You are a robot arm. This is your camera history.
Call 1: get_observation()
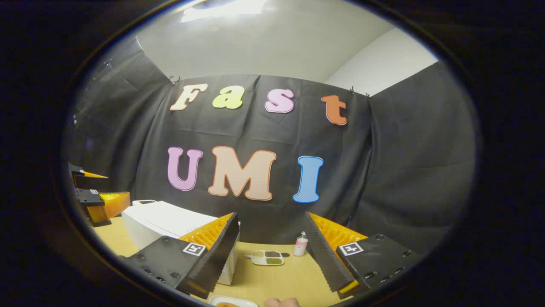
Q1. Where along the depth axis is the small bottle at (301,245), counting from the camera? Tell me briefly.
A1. About 55.9 cm from the camera.

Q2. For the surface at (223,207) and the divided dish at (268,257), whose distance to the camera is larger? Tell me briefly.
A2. The surface at (223,207) is further.

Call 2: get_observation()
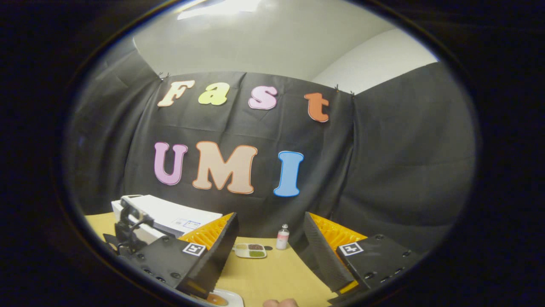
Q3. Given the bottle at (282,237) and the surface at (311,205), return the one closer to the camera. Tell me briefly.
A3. The bottle at (282,237) is nearer.

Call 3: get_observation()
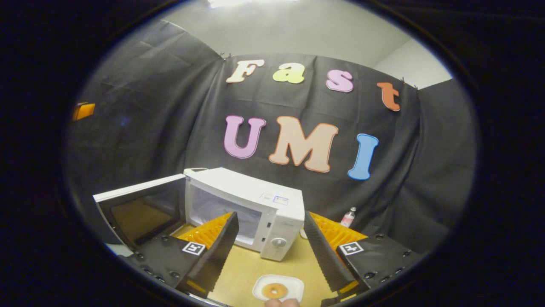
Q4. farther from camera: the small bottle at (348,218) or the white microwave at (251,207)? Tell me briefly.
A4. The small bottle, I'd say.

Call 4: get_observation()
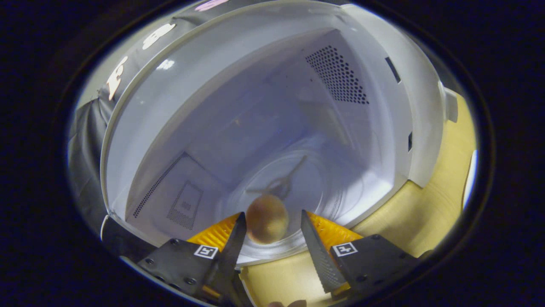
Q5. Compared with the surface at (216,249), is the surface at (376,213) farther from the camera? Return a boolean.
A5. true

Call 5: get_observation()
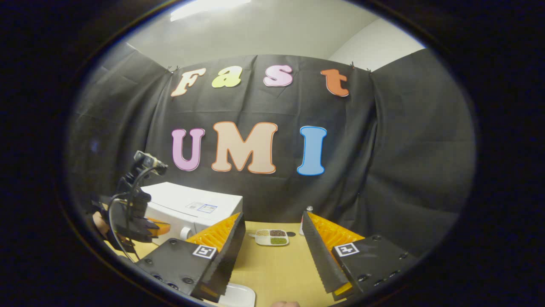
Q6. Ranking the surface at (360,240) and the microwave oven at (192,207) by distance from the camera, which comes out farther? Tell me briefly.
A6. The microwave oven at (192,207).

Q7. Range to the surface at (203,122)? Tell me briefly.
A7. Around 77.1 cm.

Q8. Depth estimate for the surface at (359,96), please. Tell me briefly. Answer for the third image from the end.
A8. The depth is 71.7 cm.

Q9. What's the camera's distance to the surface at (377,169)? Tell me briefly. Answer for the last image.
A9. The camera is 64.9 cm from the surface at (377,169).

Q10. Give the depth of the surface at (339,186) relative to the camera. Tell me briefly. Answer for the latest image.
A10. Roughly 75.6 cm.

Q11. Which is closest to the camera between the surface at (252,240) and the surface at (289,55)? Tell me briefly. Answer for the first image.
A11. The surface at (252,240) is nearer the lens.

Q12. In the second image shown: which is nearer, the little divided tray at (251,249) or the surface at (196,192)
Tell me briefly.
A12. The little divided tray at (251,249) is closest.

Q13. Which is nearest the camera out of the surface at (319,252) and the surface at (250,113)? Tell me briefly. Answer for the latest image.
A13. Pretty sure it's the surface at (319,252).

